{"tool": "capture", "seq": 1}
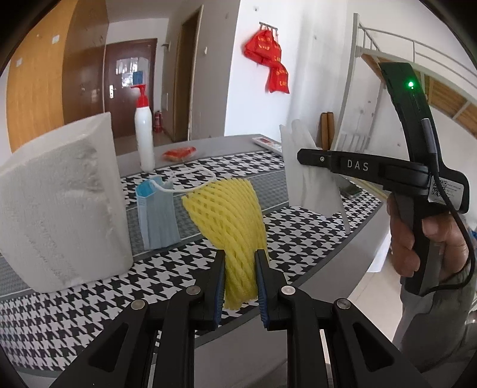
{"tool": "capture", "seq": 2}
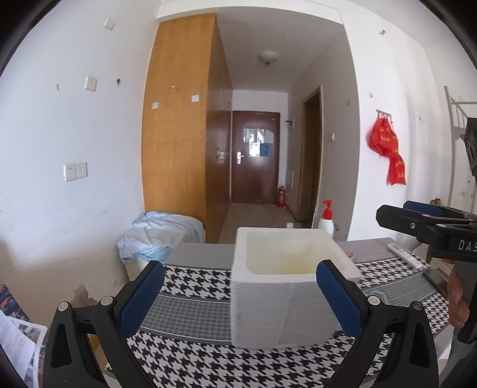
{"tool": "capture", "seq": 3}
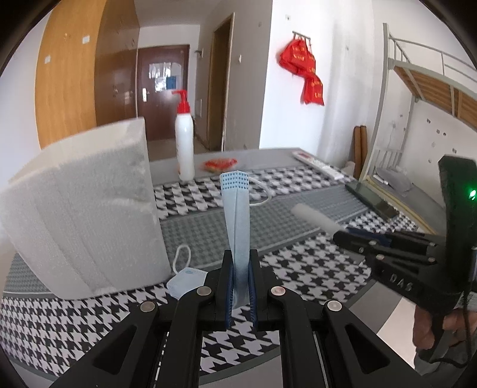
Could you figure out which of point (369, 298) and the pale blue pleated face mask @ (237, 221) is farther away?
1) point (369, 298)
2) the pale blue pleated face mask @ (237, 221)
1
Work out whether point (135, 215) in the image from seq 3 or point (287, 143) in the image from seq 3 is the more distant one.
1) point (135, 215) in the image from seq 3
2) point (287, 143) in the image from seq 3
2
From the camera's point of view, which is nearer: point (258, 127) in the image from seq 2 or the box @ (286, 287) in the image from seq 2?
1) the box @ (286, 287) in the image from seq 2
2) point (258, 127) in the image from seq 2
1
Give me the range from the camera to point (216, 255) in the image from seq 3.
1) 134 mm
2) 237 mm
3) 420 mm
2
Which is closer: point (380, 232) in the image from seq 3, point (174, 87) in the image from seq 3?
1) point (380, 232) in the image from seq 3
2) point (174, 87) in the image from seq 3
1
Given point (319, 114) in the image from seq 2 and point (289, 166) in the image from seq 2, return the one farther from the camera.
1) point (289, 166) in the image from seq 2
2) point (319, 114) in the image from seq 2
1
